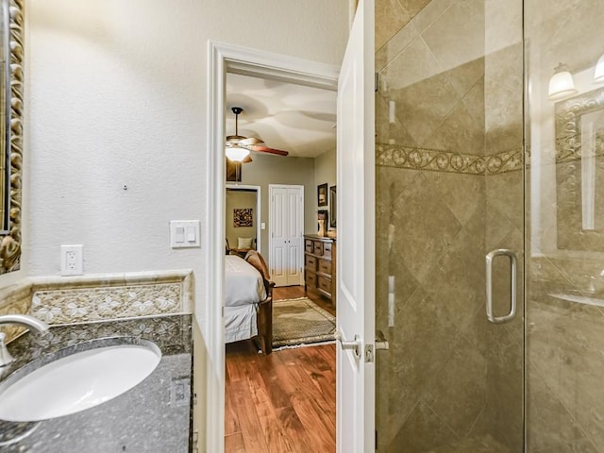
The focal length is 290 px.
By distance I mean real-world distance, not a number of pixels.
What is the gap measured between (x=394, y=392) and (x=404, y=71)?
158 centimetres

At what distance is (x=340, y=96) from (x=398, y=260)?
86 cm

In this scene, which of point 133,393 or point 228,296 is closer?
point 133,393

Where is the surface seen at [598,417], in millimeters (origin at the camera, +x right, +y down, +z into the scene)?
(1225, 788, 1197)

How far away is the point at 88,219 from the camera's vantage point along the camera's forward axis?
1162 millimetres

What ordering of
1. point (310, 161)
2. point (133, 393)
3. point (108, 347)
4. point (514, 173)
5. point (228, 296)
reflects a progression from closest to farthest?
point (133, 393)
point (108, 347)
point (514, 173)
point (228, 296)
point (310, 161)

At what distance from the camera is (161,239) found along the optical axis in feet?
4.08

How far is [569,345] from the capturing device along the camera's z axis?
129 centimetres

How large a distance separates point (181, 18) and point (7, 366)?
4.63 ft

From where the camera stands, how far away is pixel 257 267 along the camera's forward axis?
3.44 m

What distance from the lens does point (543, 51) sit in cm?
136

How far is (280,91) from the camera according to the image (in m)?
3.12

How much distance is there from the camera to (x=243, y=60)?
1.34 m

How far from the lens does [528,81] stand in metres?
1.42

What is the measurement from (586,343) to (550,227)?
0.51 meters

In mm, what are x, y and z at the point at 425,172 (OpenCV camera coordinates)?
(618, -272, 1456)

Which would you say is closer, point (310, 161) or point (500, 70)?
point (500, 70)

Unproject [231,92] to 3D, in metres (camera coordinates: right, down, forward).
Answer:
(-0.76, -1.45, 3.13)

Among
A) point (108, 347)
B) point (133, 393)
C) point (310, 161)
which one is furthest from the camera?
point (310, 161)

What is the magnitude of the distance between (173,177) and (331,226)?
14.4 ft

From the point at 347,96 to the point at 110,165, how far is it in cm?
102

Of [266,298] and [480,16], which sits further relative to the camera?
[266,298]

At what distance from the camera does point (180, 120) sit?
4.16 ft
